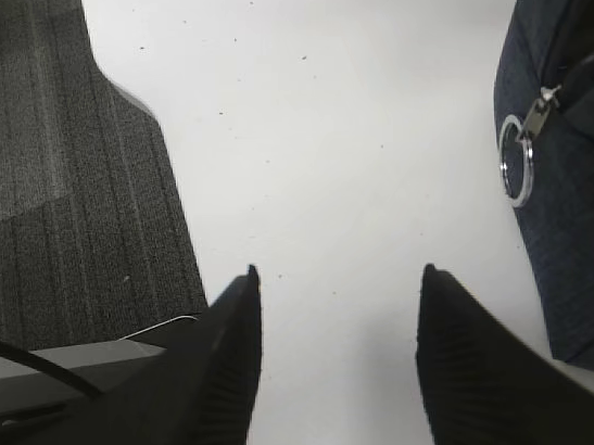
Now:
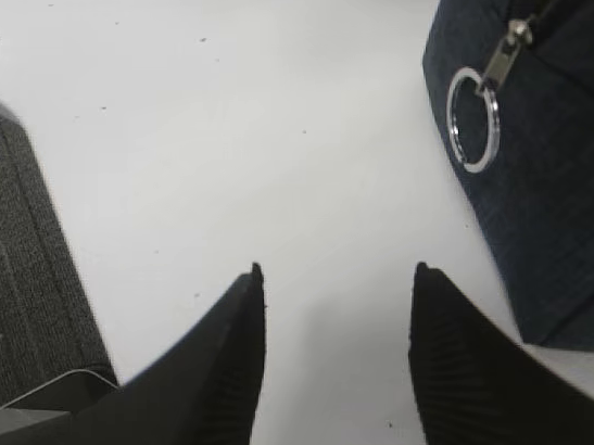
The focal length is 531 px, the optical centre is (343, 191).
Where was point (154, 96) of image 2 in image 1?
[259, 105]
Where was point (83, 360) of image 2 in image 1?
[191, 308]
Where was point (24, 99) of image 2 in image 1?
[159, 101]
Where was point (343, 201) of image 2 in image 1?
[406, 211]
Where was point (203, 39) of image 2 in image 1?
[304, 57]
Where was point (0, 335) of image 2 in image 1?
[127, 277]
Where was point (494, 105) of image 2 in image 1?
[529, 153]
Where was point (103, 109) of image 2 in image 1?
[218, 113]
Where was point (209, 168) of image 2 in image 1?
[296, 172]
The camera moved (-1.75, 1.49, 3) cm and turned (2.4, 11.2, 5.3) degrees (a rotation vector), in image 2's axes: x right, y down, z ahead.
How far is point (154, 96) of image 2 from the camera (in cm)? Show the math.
In image 1: (259, 105)
Lens distortion: small
Corrected for the turn = (259, 105) rotated by (-2.4, -11.2, -5.3) degrees = (142, 137)
Shift in y = 137 − 96 = 41 px
Pixels from centre = 137 − 191 = -54 px
Depth = (focal length × move down − pixels from centre × move ahead) ÷ shift = (531 × 1.49 − (-54) × 3) ÷ 41 = (791.19 − (-162)) ÷ 41 = 953.19 ÷ 41 = 23.2 cm
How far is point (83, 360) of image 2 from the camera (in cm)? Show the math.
In image 1: (191, 308)
Lens distortion: small
Corrected for the turn = (191, 308) rotated by (-2.4, -11.2, -5.3) degrees = (82, 362)
Shift in y = 362 − 360 = 2 px, too small to triangulate
Depth by eye ≈ 96.1 cm
